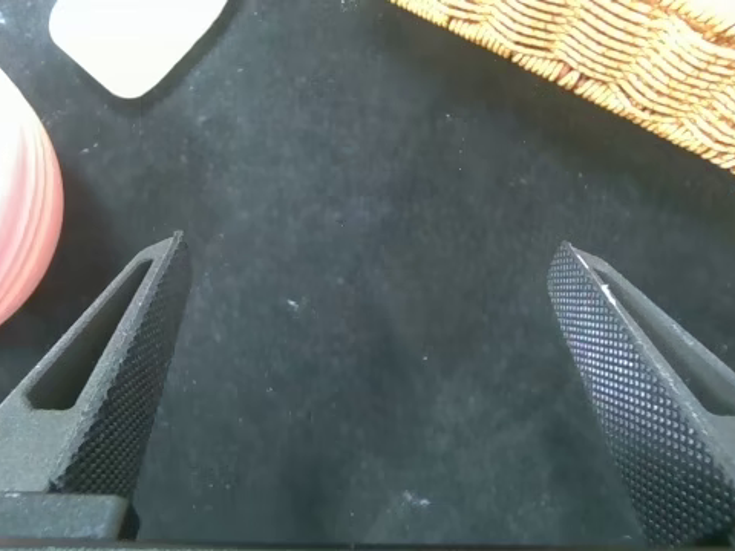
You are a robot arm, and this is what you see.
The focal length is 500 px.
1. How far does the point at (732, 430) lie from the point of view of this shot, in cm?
Roughly 8.1 centimetres.
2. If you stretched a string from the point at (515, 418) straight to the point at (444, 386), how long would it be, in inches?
It comes to 1.2 inches.
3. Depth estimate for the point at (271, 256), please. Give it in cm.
Around 22.0 centimetres.
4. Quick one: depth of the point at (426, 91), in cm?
The camera is 22.9 centimetres from the point at (426, 91).
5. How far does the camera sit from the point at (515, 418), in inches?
Looks like 7.9 inches.
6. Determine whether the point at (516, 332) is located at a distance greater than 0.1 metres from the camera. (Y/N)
Y
